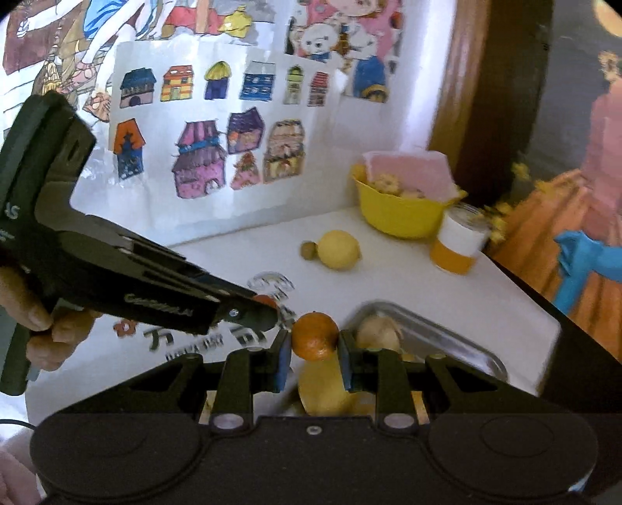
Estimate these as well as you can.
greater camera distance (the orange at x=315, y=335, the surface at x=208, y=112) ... the surface at x=208, y=112
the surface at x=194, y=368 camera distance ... 7.9 cm
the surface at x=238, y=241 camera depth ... 44.0 cm
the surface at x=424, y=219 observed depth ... 45.6 cm
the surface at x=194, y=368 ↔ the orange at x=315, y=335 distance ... 6.1 cm
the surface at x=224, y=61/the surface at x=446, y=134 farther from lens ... the surface at x=446, y=134
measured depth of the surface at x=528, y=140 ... 51.0 cm
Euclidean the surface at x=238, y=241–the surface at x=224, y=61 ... 26.7 cm
